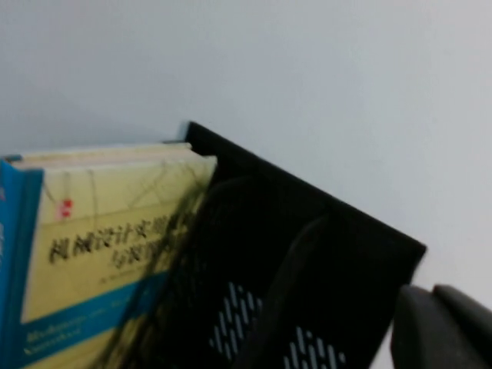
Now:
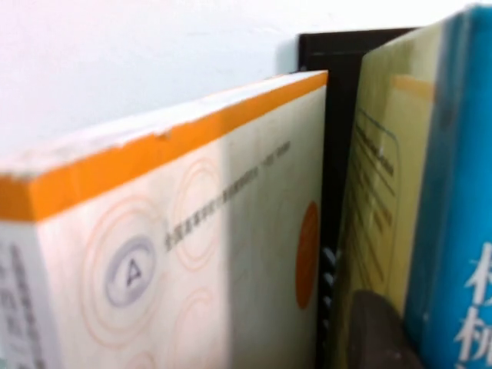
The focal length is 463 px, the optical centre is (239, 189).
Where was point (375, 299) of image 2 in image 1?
on the gripper
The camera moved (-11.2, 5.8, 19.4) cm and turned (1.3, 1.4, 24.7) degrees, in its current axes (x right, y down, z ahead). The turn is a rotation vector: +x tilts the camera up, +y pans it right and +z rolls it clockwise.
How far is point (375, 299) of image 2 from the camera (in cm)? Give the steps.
In image 1: it moves with the camera, so can't triangulate
Depth by eye ≈ 10.3 cm
